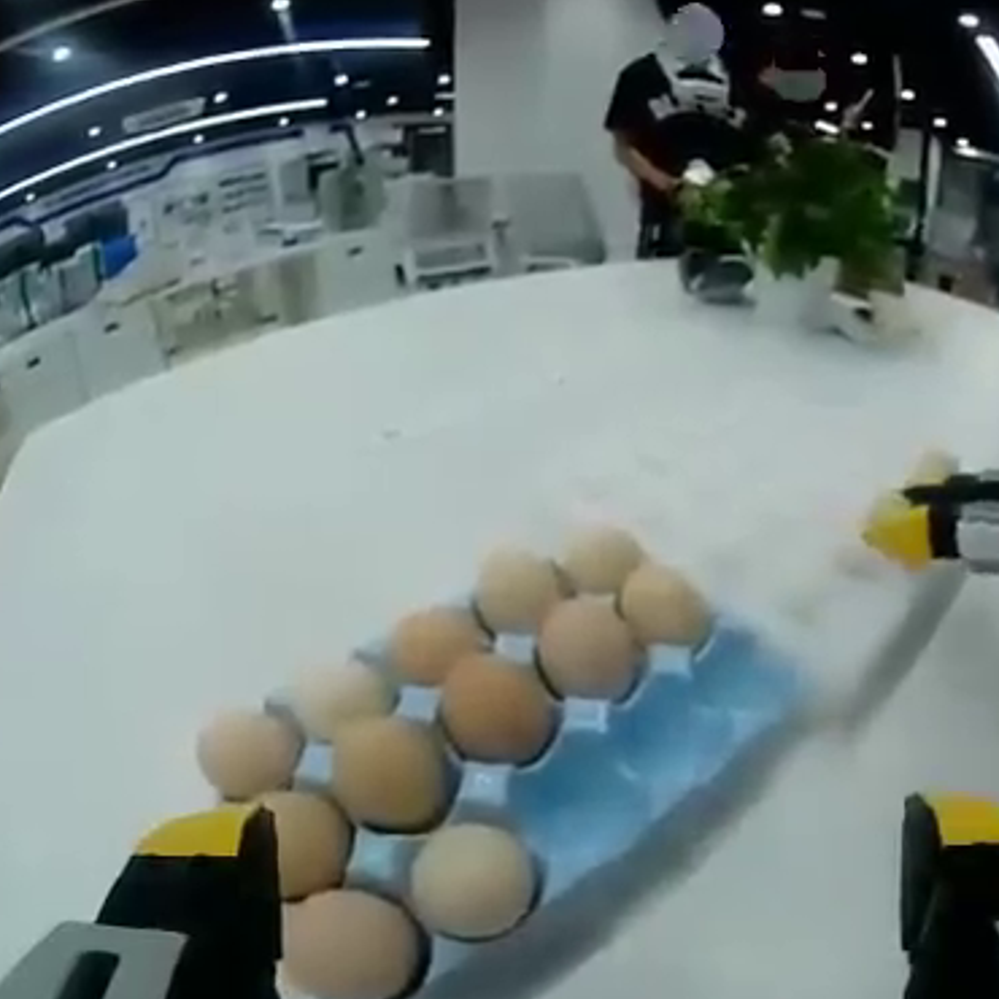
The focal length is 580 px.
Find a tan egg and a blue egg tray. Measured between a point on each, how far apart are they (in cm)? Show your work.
Tan egg: pixel (495, 708), depth ≈ 20.7 cm
Blue egg tray: pixel (622, 762), depth ≈ 20.7 cm
Offset in the image plane ≈ 5.2 cm
Depth offset = 20.7 - 20.7 = 0.0 cm
Straight-line distance = sqrt(offset in the image plane^2 + depth offset^2) = sqrt(5.2^2 + 0.0^2) = 5.2 cm
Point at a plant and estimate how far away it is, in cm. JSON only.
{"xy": [814, 206], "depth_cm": 69.9}
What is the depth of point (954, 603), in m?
0.320
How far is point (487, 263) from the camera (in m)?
2.732
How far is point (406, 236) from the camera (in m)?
2.546
